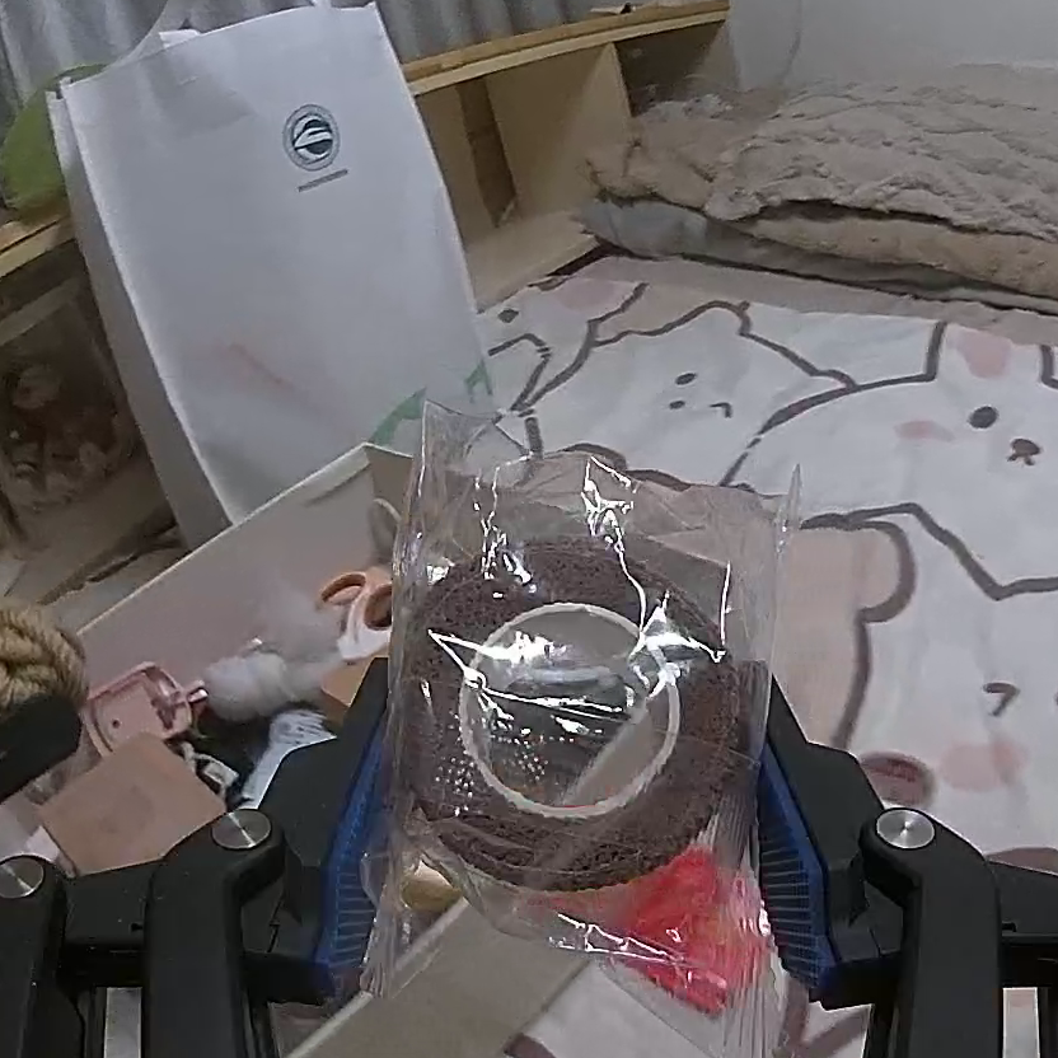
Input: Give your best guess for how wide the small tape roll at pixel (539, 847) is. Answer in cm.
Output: I'd put it at 4.2 cm.
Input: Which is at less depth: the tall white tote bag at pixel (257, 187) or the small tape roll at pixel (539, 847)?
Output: The small tape roll is closer.
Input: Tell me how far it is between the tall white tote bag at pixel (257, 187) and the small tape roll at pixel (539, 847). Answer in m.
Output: Best guess: 0.462 m.
